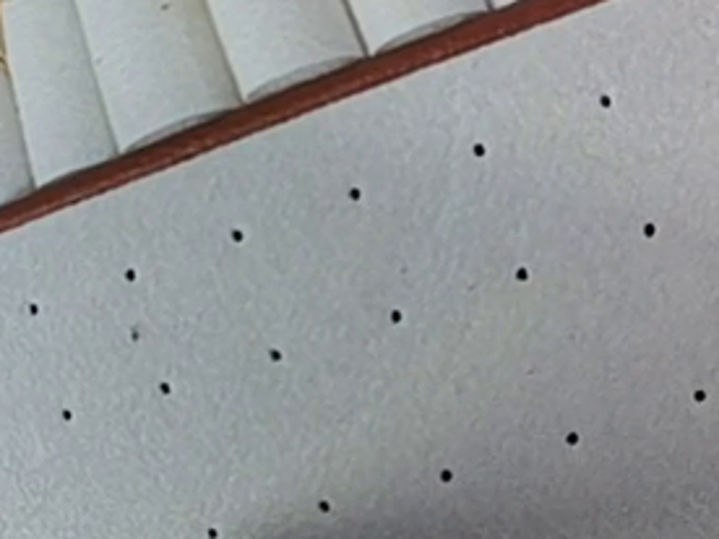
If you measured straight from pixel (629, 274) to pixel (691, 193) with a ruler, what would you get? 11 mm
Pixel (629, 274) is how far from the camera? 92 mm
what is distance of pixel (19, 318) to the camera 107 mm
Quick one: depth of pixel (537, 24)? 93 mm
